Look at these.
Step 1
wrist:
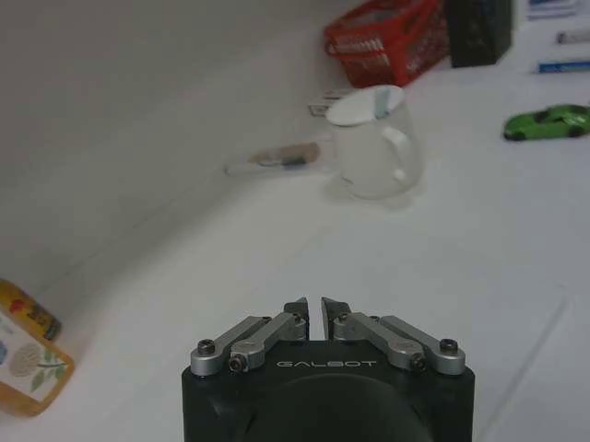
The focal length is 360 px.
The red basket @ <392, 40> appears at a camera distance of 56 cm.
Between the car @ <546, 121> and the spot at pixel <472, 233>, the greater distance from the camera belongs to the car @ <546, 121>.
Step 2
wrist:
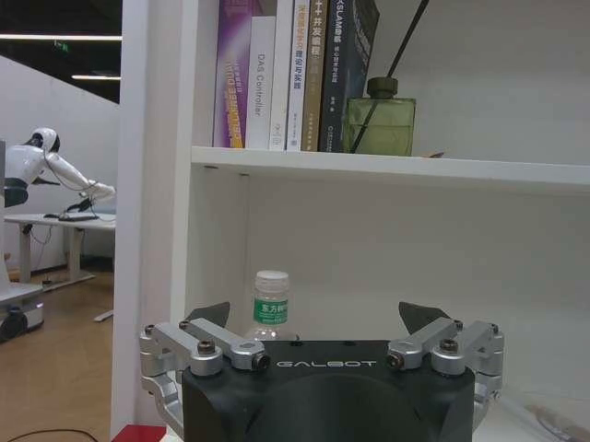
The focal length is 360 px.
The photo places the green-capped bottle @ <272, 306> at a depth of 42 cm.
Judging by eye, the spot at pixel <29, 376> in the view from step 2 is 188 cm from the camera.
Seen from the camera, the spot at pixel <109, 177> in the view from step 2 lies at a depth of 447 cm.
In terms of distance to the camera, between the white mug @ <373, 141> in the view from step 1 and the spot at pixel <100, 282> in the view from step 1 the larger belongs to the spot at pixel <100, 282> in the view from step 1.
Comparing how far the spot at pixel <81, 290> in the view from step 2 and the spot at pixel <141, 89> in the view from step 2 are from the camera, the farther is the spot at pixel <81, 290> in the view from step 2.
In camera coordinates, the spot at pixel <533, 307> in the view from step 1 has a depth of 24 cm.
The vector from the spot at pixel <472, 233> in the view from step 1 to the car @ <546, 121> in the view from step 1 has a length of 17 cm.
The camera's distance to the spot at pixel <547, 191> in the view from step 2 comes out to 48 cm.
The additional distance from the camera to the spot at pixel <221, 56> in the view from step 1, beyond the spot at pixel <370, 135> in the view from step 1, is 22 cm.
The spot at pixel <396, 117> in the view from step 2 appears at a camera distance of 47 cm.
